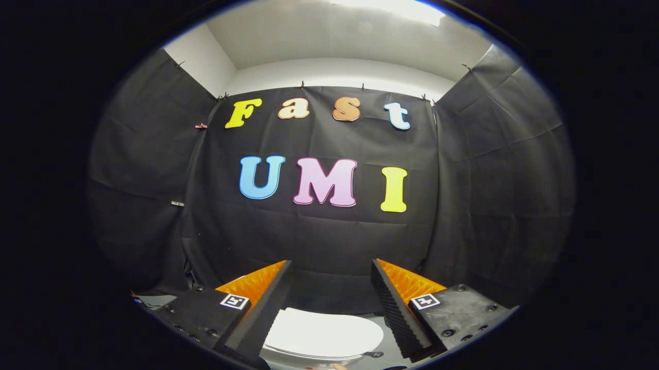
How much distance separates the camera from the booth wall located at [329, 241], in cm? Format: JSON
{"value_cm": 90.9}

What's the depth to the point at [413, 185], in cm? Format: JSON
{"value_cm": 99.7}

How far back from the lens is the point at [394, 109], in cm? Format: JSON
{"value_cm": 120.7}

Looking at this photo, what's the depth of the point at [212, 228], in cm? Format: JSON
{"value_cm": 94.2}

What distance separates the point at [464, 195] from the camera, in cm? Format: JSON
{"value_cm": 81.8}

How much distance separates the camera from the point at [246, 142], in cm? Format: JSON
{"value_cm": 108.6}

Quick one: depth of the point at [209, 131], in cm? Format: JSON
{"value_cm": 112.4}

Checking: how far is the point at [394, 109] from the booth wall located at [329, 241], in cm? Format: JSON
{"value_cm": 128.2}

